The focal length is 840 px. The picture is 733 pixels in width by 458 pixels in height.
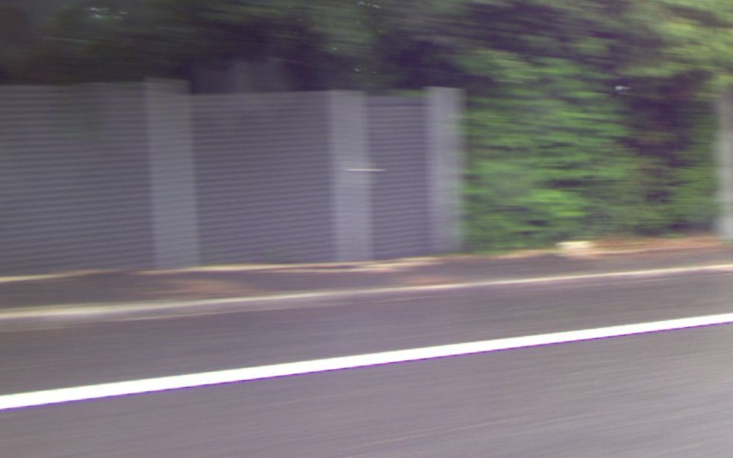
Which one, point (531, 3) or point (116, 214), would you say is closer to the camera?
point (116, 214)

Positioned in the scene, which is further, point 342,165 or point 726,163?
point 726,163

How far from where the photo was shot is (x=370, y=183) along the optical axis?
31.8 ft

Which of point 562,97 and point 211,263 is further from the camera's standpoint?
point 562,97

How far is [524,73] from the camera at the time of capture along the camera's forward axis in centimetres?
981

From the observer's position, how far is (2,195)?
337 inches

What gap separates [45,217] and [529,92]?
17.0 feet

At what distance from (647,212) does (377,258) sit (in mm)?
4011

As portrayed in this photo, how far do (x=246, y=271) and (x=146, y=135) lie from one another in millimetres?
1658

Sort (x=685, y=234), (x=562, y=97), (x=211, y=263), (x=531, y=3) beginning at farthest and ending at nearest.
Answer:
(x=685, y=234)
(x=562, y=97)
(x=531, y=3)
(x=211, y=263)

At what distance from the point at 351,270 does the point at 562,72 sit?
3.55 m

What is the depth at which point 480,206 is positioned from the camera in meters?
9.94

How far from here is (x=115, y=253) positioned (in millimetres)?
8887

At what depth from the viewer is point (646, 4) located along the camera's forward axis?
9.32 meters

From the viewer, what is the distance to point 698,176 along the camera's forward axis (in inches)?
430

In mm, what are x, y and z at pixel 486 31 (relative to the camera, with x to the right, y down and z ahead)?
(1468, -2332, 10172)

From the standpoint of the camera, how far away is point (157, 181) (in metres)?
8.99

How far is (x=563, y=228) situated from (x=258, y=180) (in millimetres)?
3902

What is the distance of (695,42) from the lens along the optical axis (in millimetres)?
9578

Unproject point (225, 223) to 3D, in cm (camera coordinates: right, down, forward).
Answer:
(-139, -7, 923)

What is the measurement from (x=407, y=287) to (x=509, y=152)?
8.43ft

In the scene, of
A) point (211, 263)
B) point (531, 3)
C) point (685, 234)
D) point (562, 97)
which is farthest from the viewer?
point (685, 234)

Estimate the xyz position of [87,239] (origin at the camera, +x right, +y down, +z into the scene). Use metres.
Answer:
(-2.57, 0.06, 8.79)
